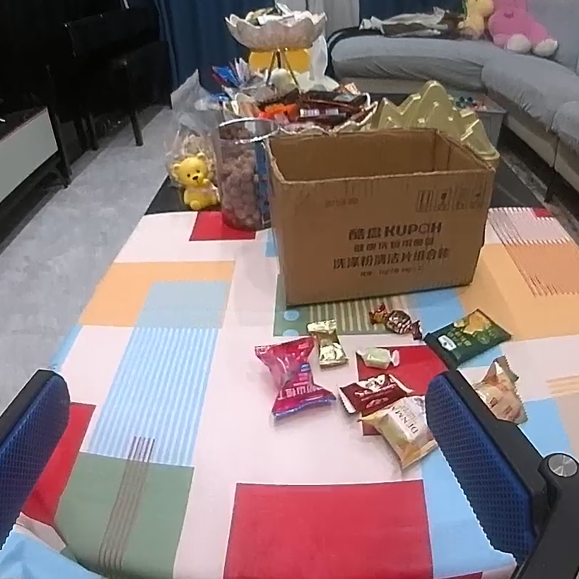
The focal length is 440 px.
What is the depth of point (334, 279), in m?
0.459
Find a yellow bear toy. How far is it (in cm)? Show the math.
Pixel: (191, 173)
Endpoints: (185, 157), (202, 207)
Size in the image = √((202 - 185)² + (207 - 157)²) = 53 px
Real size ≈ 8.5 cm
Distance = focal length · real size / size in the image = 440 · 8.5 / 53 = 70.6 cm
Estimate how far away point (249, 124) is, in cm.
61.9
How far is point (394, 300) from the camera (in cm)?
47.6
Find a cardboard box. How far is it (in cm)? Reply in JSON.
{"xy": [376, 211], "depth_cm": 41.2}
